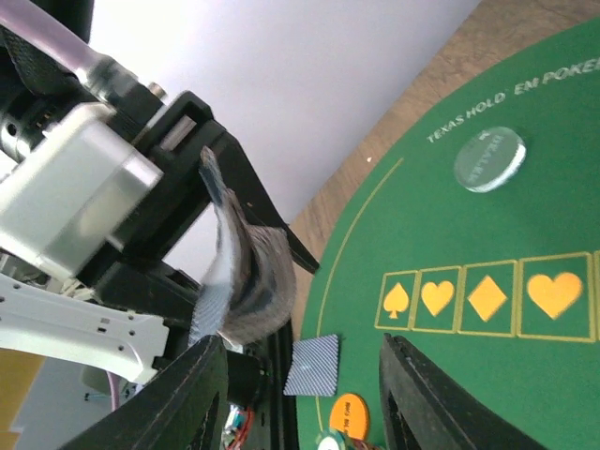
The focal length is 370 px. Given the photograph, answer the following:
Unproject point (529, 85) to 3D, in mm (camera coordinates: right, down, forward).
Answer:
(206, -124, 323)

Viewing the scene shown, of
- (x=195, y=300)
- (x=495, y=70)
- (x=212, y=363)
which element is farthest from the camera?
(x=495, y=70)

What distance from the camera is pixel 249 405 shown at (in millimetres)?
455

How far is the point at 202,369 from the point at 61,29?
101 millimetres

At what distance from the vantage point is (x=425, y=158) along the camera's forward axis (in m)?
0.400

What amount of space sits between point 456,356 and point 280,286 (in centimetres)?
19.6

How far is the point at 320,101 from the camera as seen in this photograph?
56.9cm

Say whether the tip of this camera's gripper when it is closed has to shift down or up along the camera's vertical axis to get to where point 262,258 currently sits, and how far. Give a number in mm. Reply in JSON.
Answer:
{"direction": "up", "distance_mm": 22}

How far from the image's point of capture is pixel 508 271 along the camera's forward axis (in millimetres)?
268

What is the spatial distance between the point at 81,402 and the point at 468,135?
120.20 inches

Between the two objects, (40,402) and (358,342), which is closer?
(358,342)

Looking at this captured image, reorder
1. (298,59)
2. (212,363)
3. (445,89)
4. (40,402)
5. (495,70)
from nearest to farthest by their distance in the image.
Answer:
(212,363) → (495,70) → (445,89) → (298,59) → (40,402)

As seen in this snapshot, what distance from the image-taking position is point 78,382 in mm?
2568

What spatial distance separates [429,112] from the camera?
42.6 centimetres

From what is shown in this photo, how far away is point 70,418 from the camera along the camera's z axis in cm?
246.1

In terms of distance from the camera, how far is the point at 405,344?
85 mm

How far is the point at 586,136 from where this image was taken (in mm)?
262

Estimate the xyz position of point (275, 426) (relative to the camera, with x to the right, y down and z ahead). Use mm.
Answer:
(-26, 229, 414)

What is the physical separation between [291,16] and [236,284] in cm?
48.5

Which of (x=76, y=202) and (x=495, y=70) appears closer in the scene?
(x=76, y=202)

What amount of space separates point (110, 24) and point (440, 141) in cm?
44.3

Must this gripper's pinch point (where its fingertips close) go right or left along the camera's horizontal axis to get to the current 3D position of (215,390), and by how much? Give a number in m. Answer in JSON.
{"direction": "left", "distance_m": 0.022}

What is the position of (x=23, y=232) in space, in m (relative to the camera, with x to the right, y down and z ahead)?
(-0.071, 0.002, 0.094)

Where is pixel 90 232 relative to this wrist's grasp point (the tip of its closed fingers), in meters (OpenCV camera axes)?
(-0.059, -0.032, 0.005)

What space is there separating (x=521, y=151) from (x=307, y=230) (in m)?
0.324

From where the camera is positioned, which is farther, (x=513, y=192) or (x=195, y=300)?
(x=513, y=192)

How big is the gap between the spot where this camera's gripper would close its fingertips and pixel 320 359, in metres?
0.326
